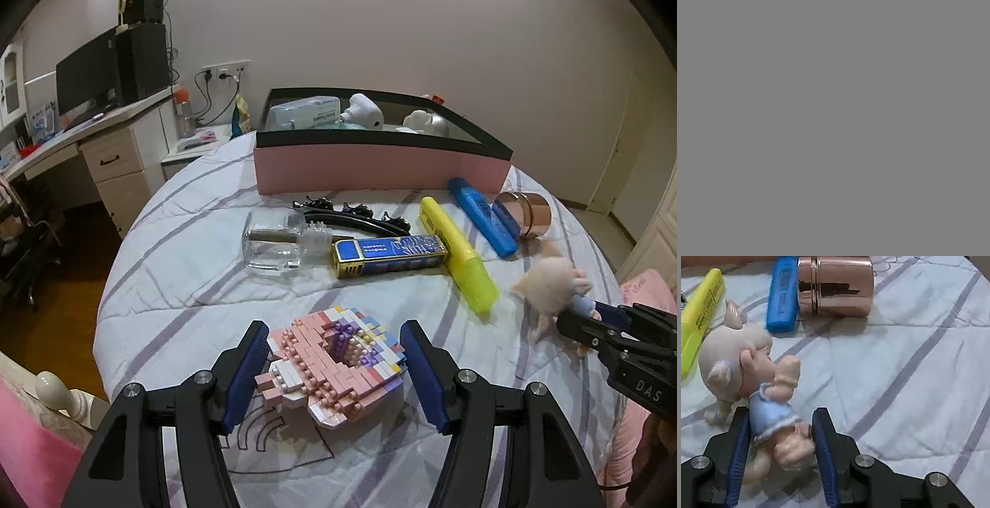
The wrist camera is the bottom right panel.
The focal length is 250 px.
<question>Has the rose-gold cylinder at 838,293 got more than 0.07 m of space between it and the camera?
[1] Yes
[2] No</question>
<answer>[1]</answer>
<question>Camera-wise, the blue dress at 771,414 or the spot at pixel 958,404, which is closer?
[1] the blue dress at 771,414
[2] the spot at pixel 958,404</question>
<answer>[1]</answer>
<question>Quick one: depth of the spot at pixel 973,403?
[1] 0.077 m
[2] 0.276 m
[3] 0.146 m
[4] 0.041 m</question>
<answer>[3]</answer>
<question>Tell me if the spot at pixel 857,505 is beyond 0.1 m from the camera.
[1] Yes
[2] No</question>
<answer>[2]</answer>
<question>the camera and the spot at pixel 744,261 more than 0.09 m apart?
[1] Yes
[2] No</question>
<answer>[1]</answer>
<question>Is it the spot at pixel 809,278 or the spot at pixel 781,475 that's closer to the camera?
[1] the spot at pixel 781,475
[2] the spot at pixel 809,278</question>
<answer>[1]</answer>
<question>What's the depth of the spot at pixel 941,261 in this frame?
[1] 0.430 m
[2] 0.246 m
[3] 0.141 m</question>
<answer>[2]</answer>
